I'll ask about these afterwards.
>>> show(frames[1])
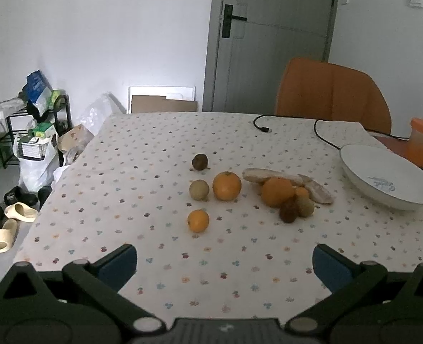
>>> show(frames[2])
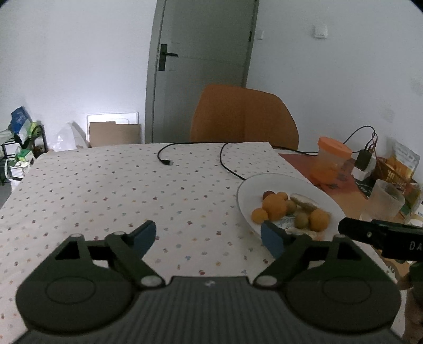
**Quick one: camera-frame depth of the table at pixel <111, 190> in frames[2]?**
around 32.0 cm

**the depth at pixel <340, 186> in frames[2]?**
around 46.6 cm

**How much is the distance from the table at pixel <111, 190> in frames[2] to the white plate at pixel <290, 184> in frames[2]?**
around 33.9 cm

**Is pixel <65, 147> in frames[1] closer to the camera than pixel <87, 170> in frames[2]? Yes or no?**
no

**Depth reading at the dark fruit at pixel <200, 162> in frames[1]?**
around 40.7 cm

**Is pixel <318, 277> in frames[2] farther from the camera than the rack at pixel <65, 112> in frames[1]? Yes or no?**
no

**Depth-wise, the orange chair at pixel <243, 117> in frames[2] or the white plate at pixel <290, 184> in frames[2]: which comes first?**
the white plate

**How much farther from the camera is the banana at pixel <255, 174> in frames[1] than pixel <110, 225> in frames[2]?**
10.0 cm

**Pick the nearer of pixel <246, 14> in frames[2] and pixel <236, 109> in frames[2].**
pixel <236, 109> in frames[2]

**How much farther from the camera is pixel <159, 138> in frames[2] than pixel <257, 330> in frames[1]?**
160.9 cm

